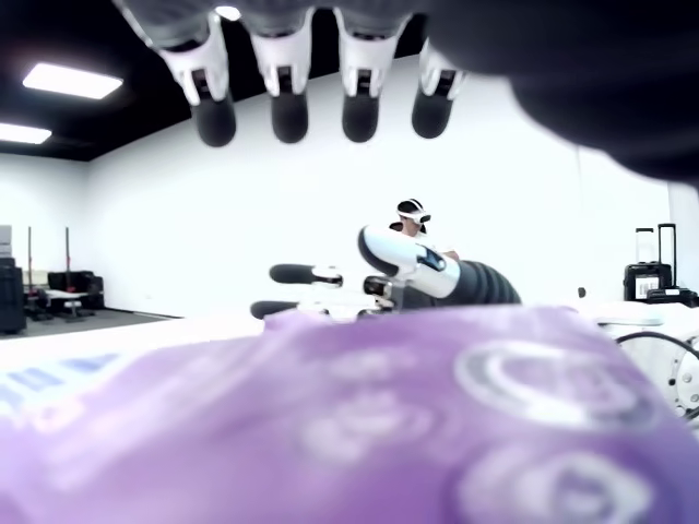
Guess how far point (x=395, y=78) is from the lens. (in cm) From the lens, point (x=395, y=78) is about 390.6cm away.
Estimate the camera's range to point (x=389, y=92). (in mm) The distance between the lens and point (x=389, y=92) is 3936mm.
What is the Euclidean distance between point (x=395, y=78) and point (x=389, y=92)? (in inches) distance from point (x=395, y=78) to point (x=389, y=92) is roughly 6.0in
